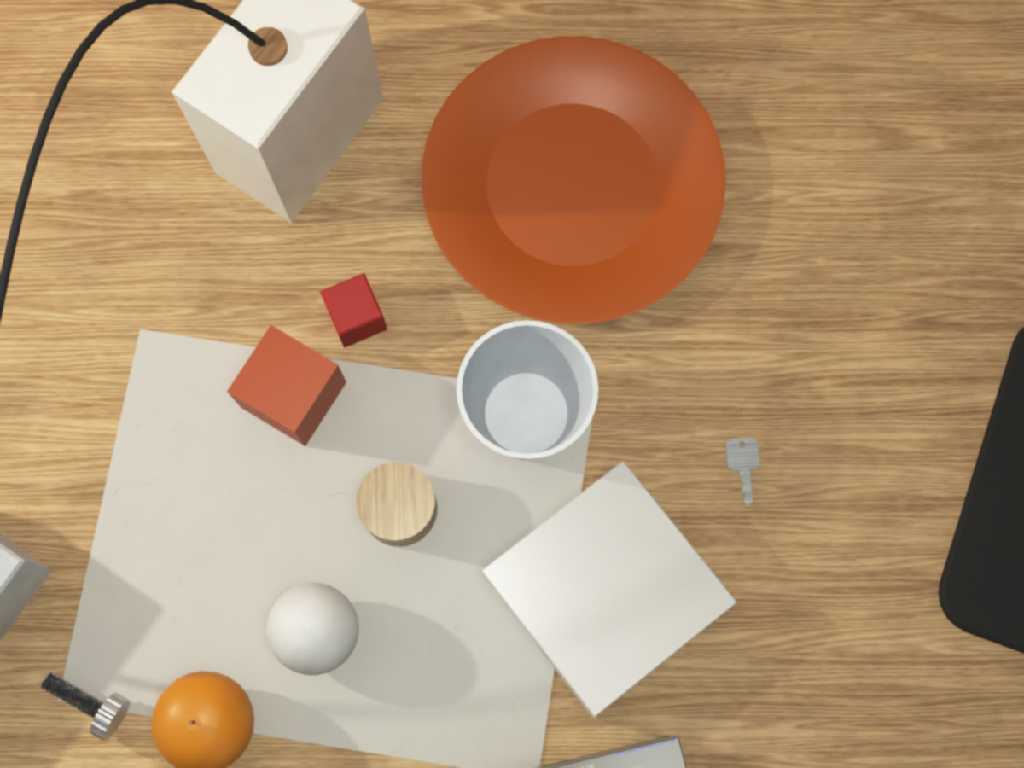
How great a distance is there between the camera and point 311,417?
3.130 feet

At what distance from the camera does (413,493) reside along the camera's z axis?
941mm

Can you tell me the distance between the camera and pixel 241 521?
97.3 cm

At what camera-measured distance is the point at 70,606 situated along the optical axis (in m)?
0.963

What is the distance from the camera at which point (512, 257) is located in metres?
1.006

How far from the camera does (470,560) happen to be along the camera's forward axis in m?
0.968

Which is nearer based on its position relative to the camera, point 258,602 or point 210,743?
point 210,743

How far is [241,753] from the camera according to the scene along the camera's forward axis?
910mm

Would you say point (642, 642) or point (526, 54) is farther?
point (526, 54)

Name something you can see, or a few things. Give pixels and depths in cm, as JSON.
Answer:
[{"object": "block", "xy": [353, 310], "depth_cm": 97.0}, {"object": "cup", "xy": [527, 389], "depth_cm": 98.8}]

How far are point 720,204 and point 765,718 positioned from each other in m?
0.337

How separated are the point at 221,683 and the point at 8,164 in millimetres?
391

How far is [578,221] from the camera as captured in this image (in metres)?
1.015

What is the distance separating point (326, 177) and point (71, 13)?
0.719 feet

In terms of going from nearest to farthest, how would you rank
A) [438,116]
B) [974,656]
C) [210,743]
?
[210,743] < [974,656] < [438,116]

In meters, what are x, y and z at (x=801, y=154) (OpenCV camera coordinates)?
(0.199, -0.158, 1.030)

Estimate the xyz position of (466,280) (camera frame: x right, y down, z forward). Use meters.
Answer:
(-0.030, -0.069, 0.992)

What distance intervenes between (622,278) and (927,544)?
0.263m
